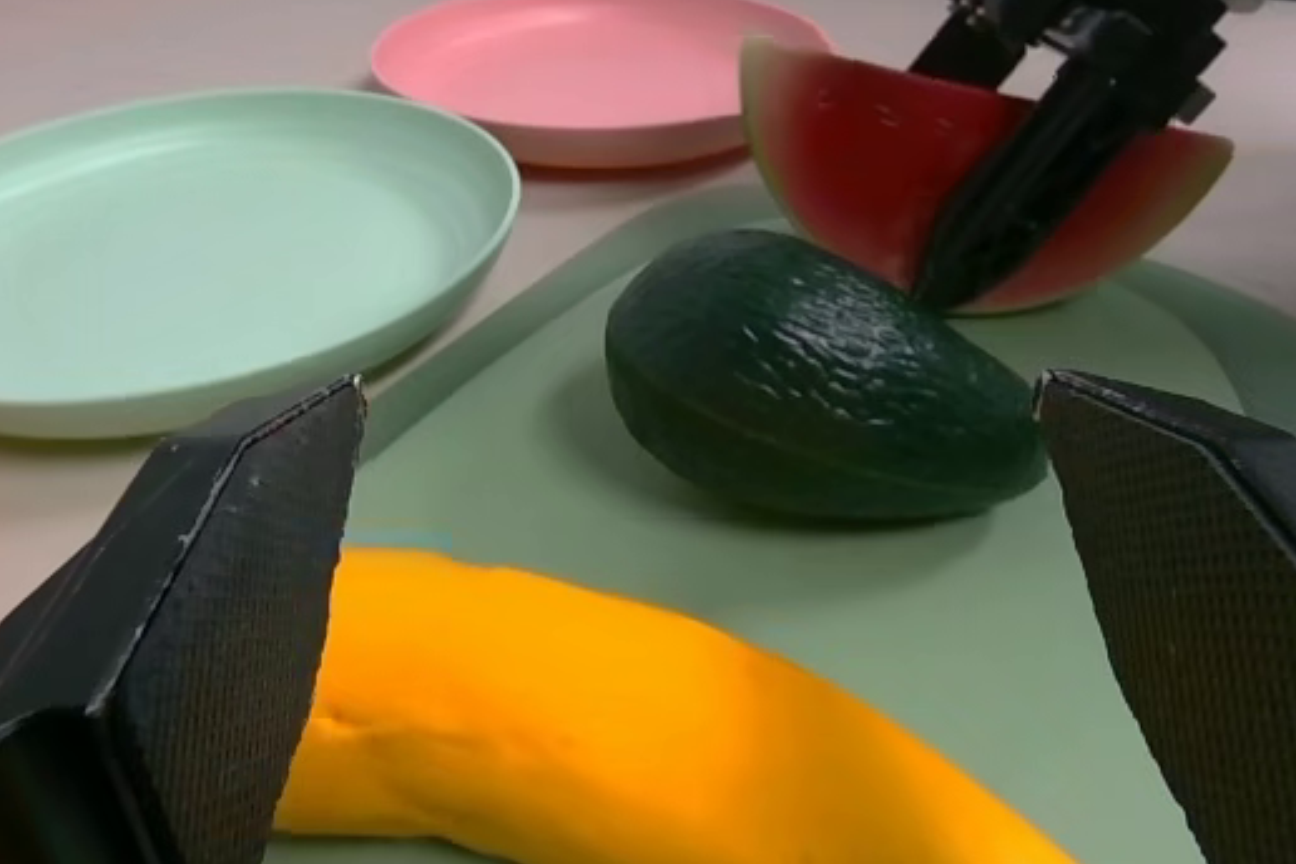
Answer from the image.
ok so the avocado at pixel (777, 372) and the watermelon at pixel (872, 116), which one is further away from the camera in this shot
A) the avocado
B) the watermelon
B
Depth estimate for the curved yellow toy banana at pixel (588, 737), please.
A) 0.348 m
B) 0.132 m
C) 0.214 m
B
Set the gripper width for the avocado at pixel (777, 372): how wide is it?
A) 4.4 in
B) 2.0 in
B
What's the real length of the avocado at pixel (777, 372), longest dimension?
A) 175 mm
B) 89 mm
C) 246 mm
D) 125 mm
B
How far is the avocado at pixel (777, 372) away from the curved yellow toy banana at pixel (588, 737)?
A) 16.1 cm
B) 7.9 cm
B
